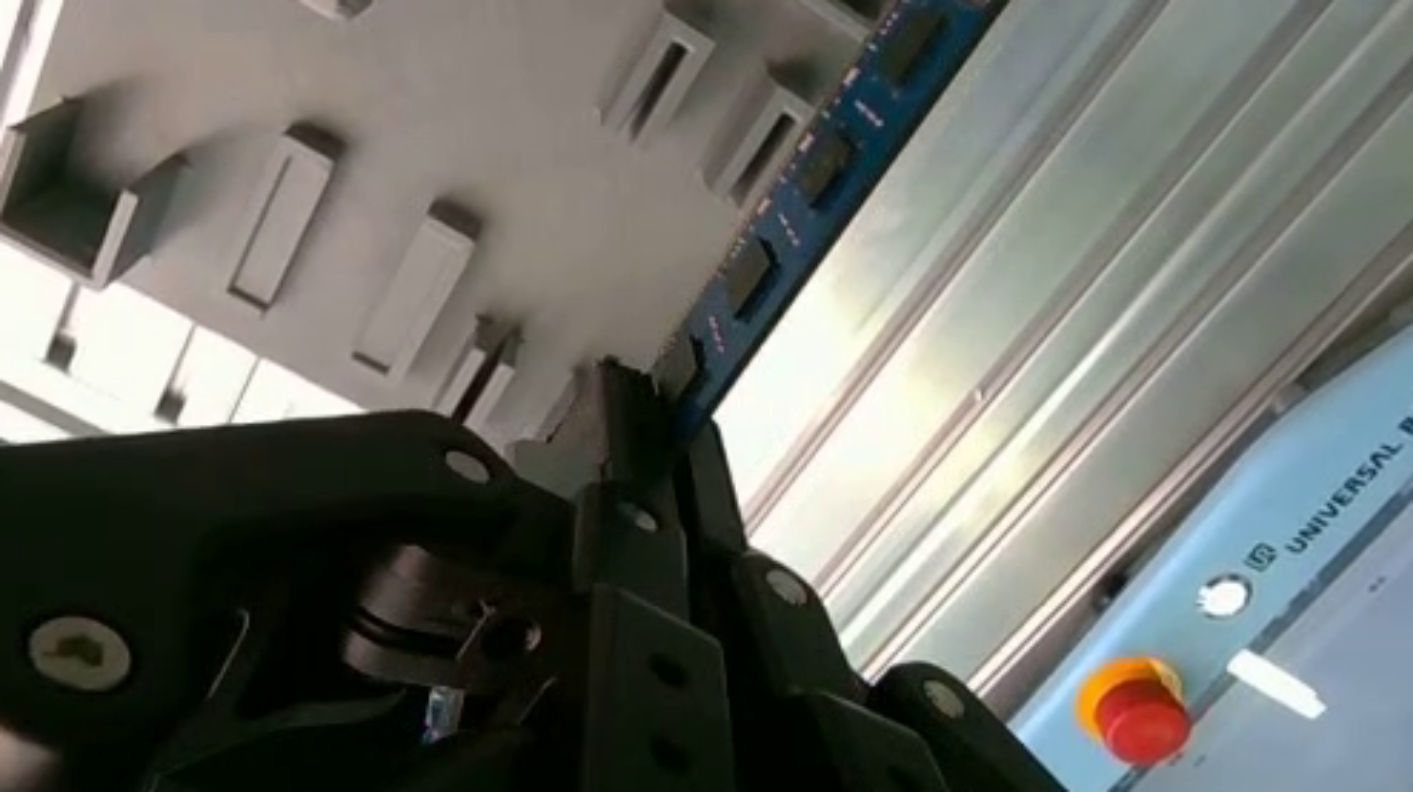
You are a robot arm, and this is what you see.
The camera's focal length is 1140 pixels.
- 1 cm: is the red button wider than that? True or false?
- True.
